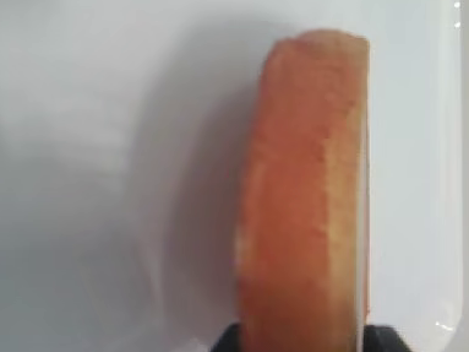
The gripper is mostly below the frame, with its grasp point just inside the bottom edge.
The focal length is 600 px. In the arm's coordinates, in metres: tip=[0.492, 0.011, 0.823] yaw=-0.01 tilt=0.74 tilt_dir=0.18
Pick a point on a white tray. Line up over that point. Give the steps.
White tray: at (85, 82)
Going straight down, the gripper lands at: (192, 286)
Offset right in the image ≈ -0.024 m
Offset up in the image ≈ 0.052 m
Image right, in the arm's axes = (cos(yaw), sin(yaw)) = (cos(-0.01), sin(-0.01)) = (1.000, -0.010)
Image up, in the arm's axes = (-sin(yaw), cos(yaw)) = (0.010, 1.000)
Move = offset right * image right + offset up * image up = -0.024 * (1.000, -0.010) + 0.052 * (0.010, 1.000) = (-0.023, 0.052) m
Goal = tip + move = (0.492, 0.011) + (-0.023, 0.052) = (0.469, 0.063) m
Length of the move = sqrt((-0.023)^2 + 0.052^2) = 0.057 m
Already lined up (within 0.02 m)? 0.057 >= 0.02, so no
